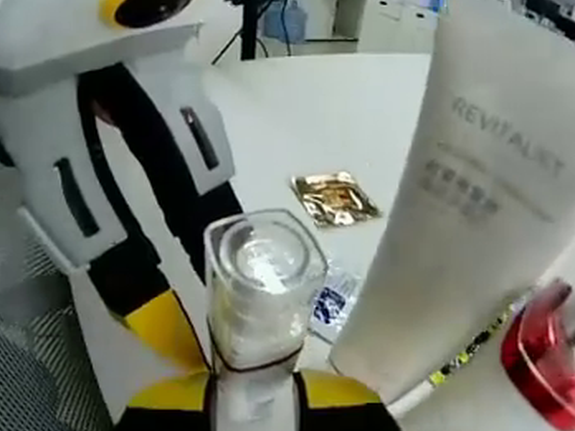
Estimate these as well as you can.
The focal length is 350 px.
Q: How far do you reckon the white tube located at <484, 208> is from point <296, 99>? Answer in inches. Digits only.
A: 16.1
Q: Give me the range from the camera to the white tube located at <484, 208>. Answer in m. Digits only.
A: 0.076
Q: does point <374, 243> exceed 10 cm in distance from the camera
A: Yes.
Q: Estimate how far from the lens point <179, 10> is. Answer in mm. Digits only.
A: 79
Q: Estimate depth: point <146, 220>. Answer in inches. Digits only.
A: 10.0
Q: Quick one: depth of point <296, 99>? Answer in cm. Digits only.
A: 45.3
